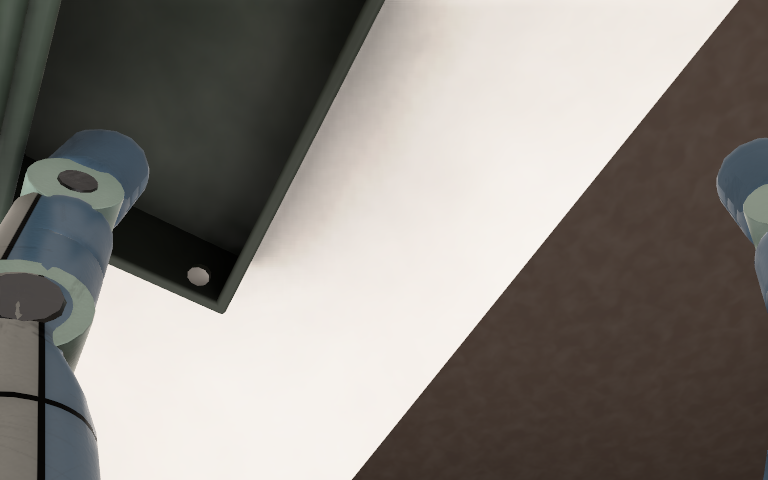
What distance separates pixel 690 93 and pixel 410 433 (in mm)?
1029

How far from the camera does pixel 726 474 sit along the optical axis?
1426mm

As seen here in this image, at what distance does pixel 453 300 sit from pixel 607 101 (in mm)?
133

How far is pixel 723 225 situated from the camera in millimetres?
1081

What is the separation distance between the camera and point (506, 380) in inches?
50.84

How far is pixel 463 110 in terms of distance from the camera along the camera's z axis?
0.250 m

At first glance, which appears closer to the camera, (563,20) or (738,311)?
(563,20)

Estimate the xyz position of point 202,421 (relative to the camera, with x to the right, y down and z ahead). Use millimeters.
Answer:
(-124, 124, 351)

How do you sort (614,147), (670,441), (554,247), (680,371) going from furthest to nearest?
(670,441), (680,371), (554,247), (614,147)

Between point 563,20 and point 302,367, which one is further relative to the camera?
point 302,367

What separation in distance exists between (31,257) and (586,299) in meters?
1.219

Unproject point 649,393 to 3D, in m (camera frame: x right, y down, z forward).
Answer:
(0.668, 0.386, 1.298)

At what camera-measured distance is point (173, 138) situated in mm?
254

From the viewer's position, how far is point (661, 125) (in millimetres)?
988

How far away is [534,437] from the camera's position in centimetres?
138.0

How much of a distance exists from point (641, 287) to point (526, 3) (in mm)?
1082

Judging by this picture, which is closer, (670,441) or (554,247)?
(554,247)

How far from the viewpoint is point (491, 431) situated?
137.4 cm

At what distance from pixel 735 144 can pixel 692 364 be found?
21.76 inches

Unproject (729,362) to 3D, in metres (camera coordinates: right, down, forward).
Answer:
(0.835, 0.296, 1.247)

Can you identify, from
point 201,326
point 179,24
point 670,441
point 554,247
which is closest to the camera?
point 179,24

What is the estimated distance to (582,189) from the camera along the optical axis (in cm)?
26.7

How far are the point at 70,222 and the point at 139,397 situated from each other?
11.80 inches
